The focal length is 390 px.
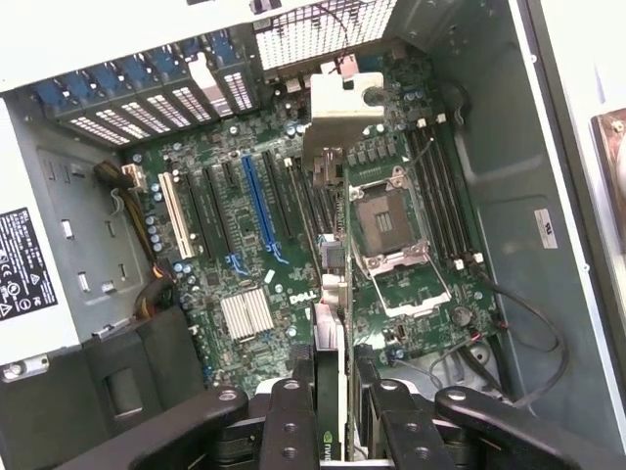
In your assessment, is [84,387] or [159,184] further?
[159,184]

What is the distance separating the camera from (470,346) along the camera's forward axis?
411mm

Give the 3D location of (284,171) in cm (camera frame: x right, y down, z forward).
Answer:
(-2.8, -6.8, 38.6)

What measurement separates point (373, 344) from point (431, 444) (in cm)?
32.3

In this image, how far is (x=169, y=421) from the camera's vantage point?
8.8 cm

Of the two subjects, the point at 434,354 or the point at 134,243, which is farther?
the point at 434,354

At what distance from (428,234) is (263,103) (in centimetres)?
21.2

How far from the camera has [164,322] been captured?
0.318 meters

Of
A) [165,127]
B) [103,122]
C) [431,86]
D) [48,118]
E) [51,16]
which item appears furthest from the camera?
[431,86]

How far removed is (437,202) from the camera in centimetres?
38.9

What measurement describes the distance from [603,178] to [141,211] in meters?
0.492

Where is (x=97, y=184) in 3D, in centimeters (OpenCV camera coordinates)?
(-18.4, -4.7, 32.7)

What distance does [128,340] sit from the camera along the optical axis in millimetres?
266

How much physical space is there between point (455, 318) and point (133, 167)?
34.8cm

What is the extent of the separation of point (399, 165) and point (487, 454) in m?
0.325

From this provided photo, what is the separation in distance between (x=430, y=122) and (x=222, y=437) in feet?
1.164

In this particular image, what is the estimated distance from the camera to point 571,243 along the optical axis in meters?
0.250

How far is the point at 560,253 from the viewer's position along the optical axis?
0.272 meters

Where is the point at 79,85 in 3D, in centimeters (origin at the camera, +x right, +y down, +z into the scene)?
(-16.0, -10.6, 26.2)

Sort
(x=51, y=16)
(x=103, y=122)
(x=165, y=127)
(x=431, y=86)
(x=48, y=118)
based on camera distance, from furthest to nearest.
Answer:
(x=431, y=86), (x=165, y=127), (x=103, y=122), (x=48, y=118), (x=51, y=16)

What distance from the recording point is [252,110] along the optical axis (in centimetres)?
38.2

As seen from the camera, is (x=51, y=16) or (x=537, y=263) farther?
(x=537, y=263)

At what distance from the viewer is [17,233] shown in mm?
241
